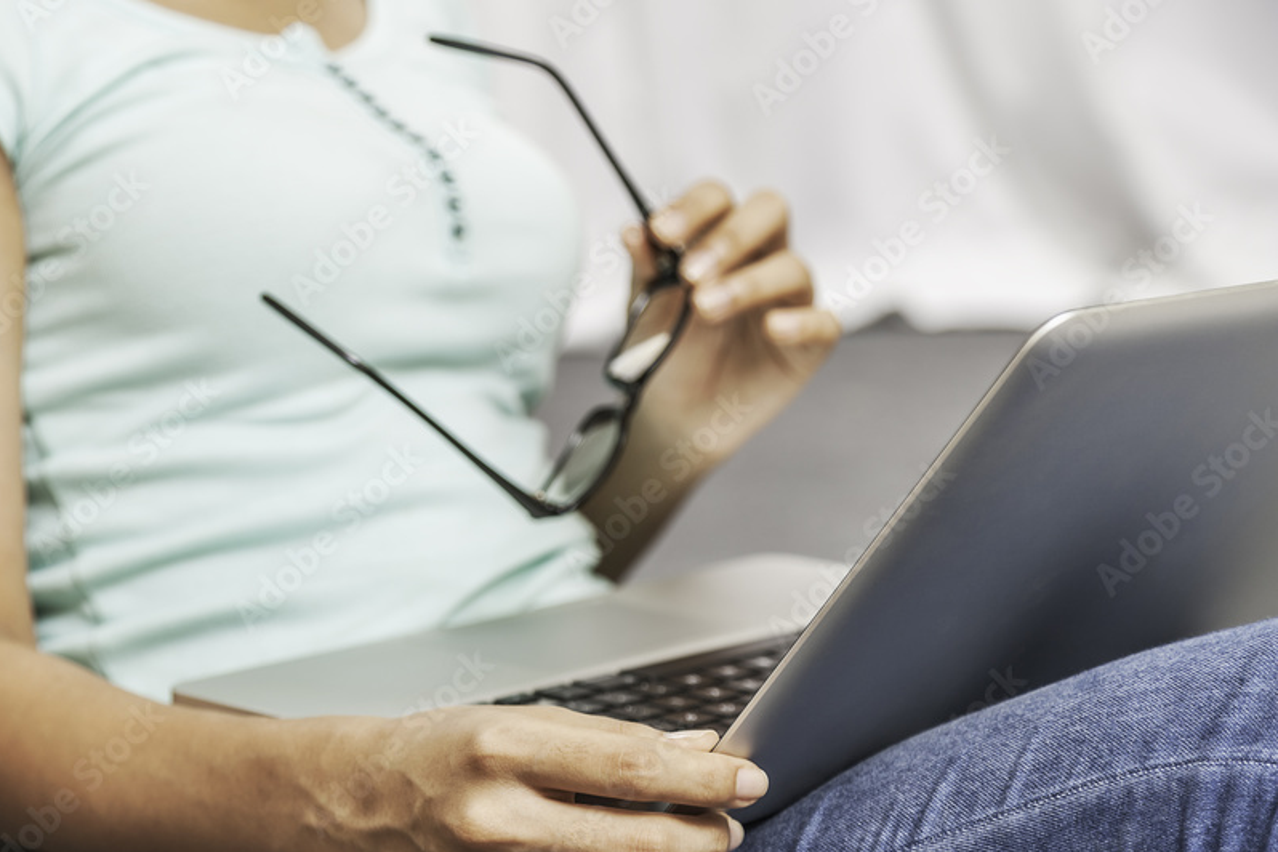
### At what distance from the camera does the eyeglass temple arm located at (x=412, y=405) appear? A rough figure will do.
I'd estimate 73 cm.

